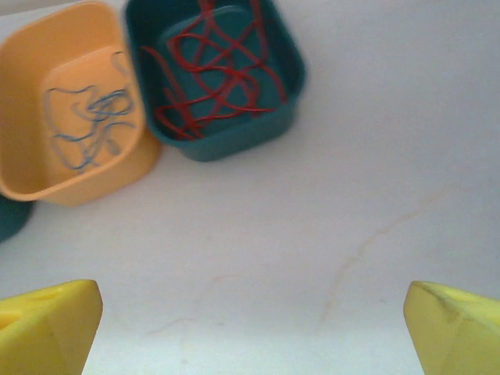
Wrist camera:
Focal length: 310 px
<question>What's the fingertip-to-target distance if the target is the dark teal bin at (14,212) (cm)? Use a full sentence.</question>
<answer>The distance separating the dark teal bin at (14,212) from the fingertips is 34.9 cm.</answer>
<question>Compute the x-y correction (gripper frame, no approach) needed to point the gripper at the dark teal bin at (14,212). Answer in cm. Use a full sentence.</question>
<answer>It's 25.8 cm left and 10.1 cm down in the gripper's frame.</answer>
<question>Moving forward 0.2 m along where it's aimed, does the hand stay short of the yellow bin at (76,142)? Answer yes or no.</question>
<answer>yes</answer>
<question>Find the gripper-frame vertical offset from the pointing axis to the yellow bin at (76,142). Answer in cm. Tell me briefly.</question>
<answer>Move the gripper 4.8 cm down.</answer>
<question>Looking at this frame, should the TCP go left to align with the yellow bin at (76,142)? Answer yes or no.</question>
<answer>yes</answer>
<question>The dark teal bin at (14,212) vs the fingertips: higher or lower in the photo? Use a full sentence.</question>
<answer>The dark teal bin at (14,212) is higher in the photo.</answer>
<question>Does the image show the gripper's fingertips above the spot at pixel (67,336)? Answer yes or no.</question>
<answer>Yes.</answer>
